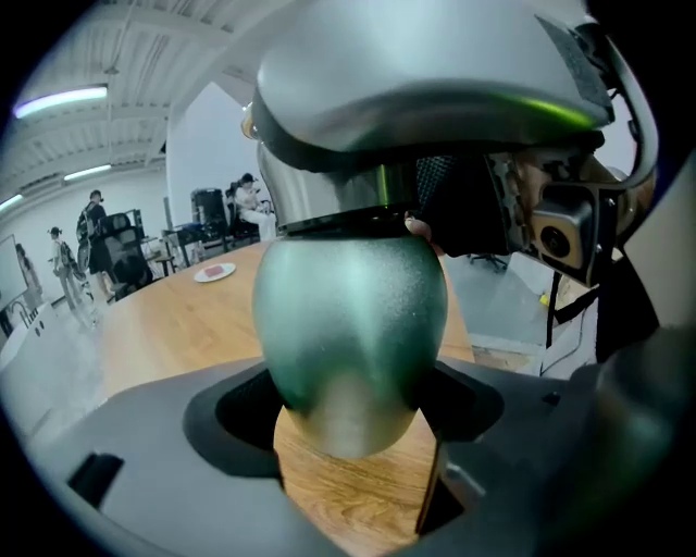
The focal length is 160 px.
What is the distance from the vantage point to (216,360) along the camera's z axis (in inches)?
7.34

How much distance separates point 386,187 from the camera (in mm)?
44

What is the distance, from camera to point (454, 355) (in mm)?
188
